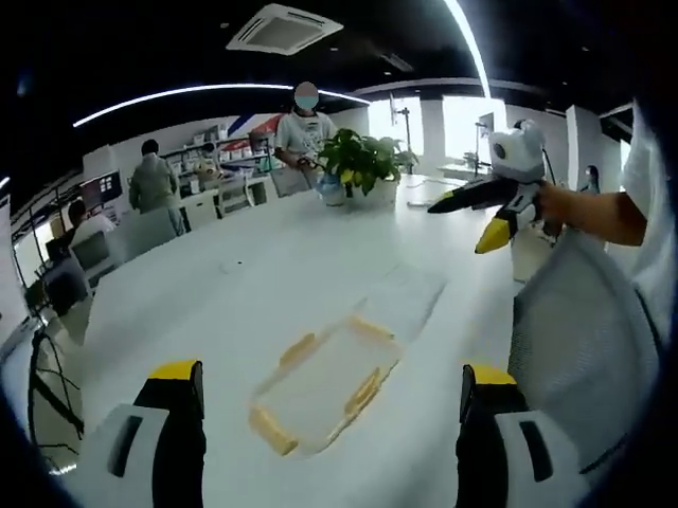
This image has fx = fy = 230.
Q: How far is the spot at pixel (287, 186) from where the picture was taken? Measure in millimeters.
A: The camera is 1797 millimeters from the spot at pixel (287, 186).
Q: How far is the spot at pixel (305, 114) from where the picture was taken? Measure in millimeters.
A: The camera is 1477 millimeters from the spot at pixel (305, 114).
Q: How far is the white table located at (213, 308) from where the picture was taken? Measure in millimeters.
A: The camera is 375 millimeters from the white table located at (213, 308).
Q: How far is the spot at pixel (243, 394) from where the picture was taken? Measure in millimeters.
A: The camera is 217 millimeters from the spot at pixel (243, 394).
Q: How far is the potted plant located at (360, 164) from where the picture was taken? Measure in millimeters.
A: The camera is 757 millimeters from the potted plant located at (360, 164).
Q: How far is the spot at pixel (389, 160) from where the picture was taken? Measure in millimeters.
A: The camera is 758 millimeters from the spot at pixel (389, 160).
